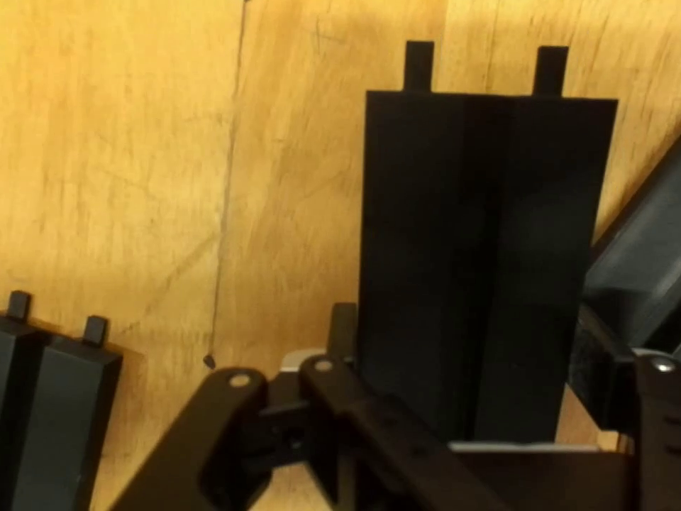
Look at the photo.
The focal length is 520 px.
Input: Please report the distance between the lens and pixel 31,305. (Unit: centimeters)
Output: 22.5
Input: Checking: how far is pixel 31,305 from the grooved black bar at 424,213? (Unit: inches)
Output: 7.1
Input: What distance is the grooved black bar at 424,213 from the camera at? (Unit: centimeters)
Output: 13.1
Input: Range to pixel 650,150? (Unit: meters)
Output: 0.176
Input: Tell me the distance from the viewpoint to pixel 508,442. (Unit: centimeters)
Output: 14.9
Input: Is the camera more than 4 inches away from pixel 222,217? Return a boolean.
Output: True
